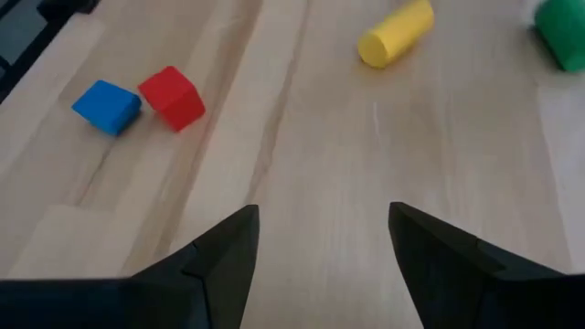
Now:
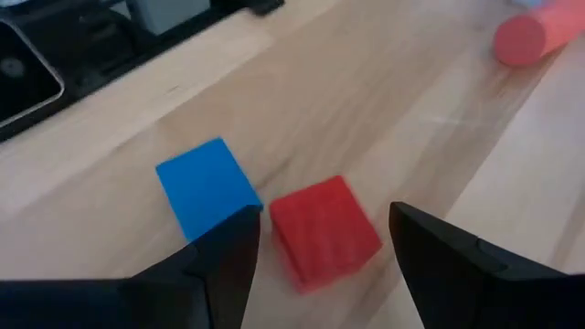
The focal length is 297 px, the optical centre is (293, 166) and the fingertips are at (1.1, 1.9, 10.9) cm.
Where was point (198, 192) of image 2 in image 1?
[101, 105]
